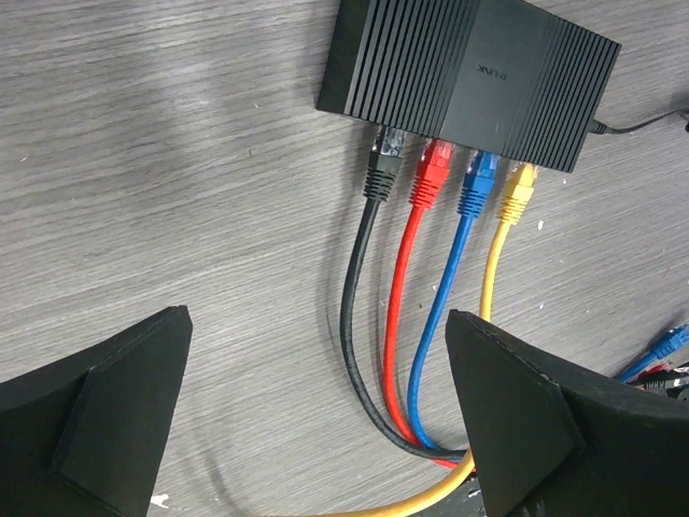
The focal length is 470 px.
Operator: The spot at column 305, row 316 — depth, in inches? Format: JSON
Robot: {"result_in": 9.8}
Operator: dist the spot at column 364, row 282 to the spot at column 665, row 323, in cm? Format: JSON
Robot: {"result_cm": 29.9}
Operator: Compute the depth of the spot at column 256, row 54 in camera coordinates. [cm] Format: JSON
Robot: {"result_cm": 19.1}
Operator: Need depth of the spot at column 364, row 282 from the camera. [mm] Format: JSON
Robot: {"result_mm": 256}
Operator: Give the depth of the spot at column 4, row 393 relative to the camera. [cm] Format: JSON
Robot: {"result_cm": 7.6}
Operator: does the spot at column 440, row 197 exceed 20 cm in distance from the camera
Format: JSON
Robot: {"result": true}
